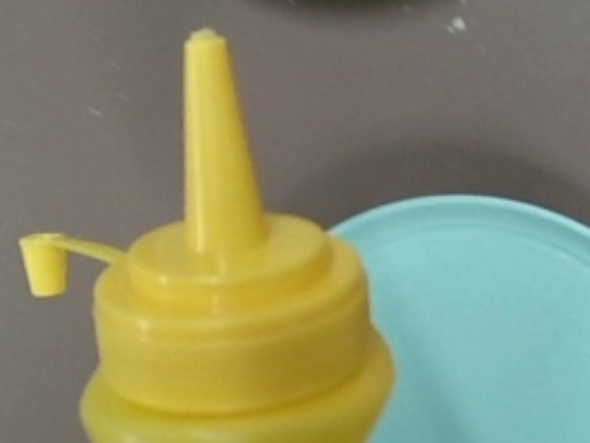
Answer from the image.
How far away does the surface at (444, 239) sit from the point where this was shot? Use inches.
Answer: 13.3 inches
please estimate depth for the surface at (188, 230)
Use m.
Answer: 0.112 metres
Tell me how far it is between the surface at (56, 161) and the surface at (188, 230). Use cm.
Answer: 30.4 centimetres
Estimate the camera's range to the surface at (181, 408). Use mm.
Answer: 103 millimetres
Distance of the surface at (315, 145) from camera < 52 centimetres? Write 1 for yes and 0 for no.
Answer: 1
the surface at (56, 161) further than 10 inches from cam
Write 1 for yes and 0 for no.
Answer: 1
